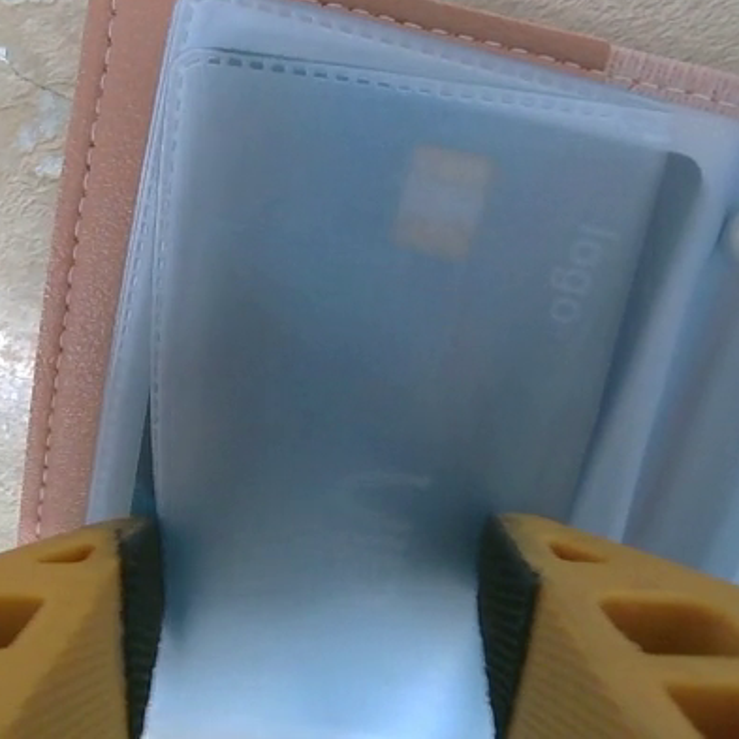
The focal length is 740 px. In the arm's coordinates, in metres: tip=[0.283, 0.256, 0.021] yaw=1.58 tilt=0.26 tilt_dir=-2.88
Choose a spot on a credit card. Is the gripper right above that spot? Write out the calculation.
Credit card: at (454, 345)
Spot straight below the gripper: (322, 550)
Offset right in the image ≈ 0.015 m
Offset up in the image ≈ 0.028 m
Image right, in the arm's axes = (cos(yaw), sin(yaw)) = (cos(1.58), sin(1.58)) = (-0.009, 1.000)
Image up, in the arm's axes = (-sin(yaw), cos(yaw)) = (-1.000, -0.009)
Move = offset right × image right + offset up × image up = 0.015 × (-0.009, 1.000) + 0.028 × (-1.000, -0.009) = (-0.028, 0.015) m
Goal = tip + move = (0.283, 0.256) + (-0.028, 0.015) = (0.255, 0.271) m
Distance to move = √((-0.028)² + 0.015²) = 0.032 m
Lined up (within 0.02 m)? 0.032 ≥ 0.02, so no
